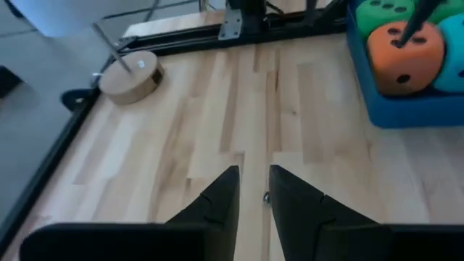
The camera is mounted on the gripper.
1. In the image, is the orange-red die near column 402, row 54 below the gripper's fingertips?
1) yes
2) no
2)
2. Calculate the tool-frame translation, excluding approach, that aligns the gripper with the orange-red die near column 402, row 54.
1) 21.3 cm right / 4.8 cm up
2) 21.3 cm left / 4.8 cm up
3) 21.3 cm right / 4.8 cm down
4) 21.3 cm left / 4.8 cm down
1)
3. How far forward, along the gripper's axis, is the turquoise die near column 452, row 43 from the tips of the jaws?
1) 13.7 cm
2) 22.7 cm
2)
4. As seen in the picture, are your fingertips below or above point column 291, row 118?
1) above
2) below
2)
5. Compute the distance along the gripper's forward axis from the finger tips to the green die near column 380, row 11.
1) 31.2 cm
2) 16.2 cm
1)
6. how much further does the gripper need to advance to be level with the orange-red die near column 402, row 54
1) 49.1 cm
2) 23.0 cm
2)
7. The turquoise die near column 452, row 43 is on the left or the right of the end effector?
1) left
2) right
2)
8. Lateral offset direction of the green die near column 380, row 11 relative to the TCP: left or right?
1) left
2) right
2)
